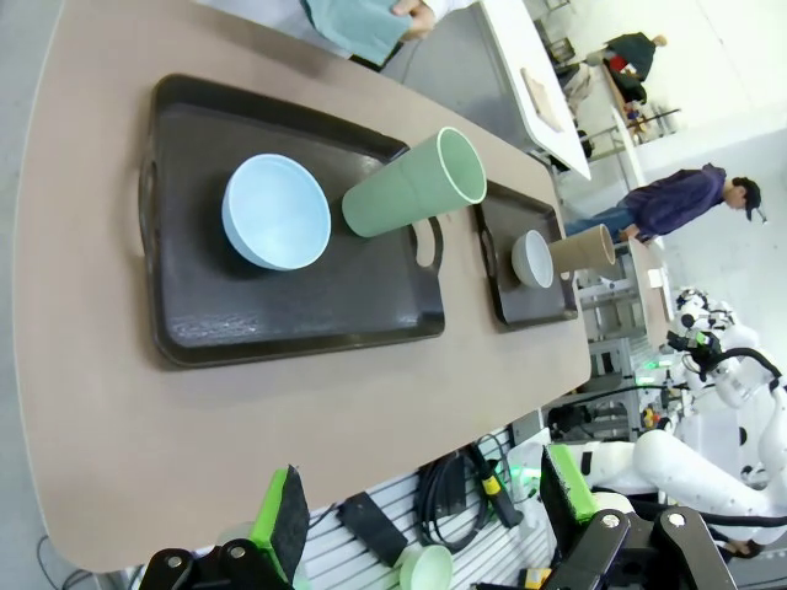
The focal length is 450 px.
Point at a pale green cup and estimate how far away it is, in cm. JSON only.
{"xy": [435, 178], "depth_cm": 45.4}
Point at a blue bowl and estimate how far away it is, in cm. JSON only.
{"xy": [274, 208], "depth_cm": 44.1}
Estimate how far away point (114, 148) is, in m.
0.343
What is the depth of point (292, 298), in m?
0.494
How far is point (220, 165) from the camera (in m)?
0.443
